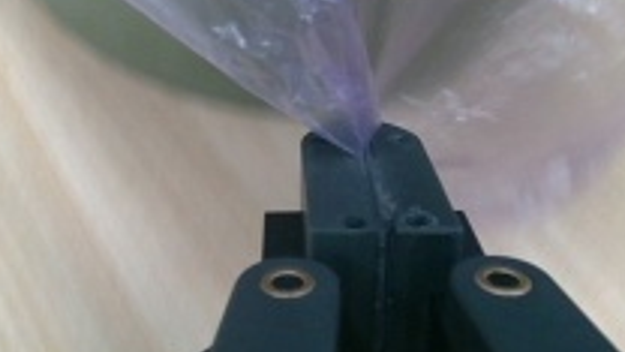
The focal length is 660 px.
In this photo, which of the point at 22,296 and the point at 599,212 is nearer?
the point at 22,296

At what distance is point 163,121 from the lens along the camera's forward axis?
0.158m

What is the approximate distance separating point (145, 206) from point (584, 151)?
0.122 m

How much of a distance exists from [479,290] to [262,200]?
90 mm

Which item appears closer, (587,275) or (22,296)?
(22,296)

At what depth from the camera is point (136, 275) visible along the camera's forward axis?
13.8 centimetres

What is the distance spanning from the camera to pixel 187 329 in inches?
5.34

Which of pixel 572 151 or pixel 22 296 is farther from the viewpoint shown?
pixel 572 151

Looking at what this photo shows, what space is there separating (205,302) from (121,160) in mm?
38

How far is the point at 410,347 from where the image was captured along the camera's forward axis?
3.19 inches

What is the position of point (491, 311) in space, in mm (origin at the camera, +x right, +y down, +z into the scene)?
(18, 13, 66)

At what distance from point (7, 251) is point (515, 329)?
0.353 ft

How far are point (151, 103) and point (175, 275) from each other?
0.044 meters

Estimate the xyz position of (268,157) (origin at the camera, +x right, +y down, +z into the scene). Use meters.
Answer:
(-0.011, -0.005, 0.160)

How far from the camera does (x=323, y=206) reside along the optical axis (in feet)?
0.273

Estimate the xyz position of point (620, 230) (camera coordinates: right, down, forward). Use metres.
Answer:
(0.082, 0.014, 0.178)

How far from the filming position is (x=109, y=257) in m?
0.139

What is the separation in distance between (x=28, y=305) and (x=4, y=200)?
0.024 m

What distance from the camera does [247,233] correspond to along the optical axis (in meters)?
0.150

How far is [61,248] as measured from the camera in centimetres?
13.7

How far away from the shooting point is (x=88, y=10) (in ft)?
0.555
